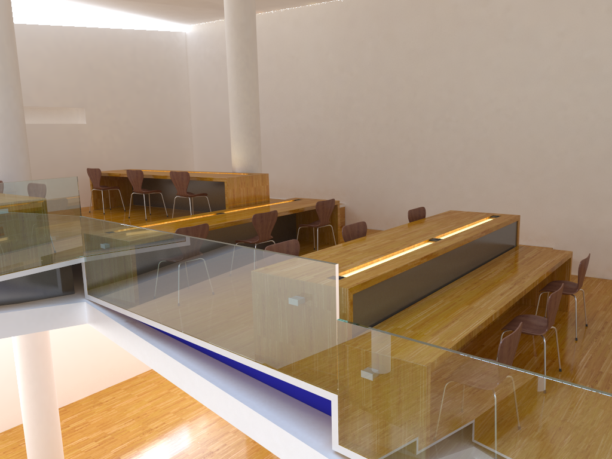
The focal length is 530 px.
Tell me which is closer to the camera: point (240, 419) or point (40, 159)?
point (240, 419)

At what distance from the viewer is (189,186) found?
319 inches

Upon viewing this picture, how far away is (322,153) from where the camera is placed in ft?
28.5

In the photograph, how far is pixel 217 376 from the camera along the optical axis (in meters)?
3.91

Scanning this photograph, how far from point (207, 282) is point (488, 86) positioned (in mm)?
4892

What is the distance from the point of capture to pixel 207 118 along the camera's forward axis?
33.6 feet

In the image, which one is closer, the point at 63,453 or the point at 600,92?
the point at 600,92

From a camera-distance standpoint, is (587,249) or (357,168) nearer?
(587,249)

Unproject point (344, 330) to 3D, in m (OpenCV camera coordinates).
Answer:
(0.21, 0.56, 2.94)

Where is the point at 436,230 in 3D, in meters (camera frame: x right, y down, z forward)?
(1.16, 0.01, 4.72)

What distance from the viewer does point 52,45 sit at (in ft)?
27.2

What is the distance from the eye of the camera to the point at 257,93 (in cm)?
741

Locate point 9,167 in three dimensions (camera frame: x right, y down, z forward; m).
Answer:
(-3.46, -0.73, 6.19)

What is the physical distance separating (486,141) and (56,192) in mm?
5195

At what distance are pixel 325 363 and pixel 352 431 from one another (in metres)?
0.40

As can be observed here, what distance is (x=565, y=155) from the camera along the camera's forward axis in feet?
21.1

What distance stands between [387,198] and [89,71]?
5351 millimetres

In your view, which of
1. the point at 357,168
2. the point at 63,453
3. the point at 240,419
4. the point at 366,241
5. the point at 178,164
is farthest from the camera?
the point at 178,164

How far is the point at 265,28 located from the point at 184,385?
677 centimetres

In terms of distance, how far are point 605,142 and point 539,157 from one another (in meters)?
0.73

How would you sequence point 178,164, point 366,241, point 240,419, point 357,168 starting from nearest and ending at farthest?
point 240,419 < point 366,241 < point 357,168 < point 178,164

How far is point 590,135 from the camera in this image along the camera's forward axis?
6.22m

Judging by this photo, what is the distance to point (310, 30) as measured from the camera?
8.45 meters
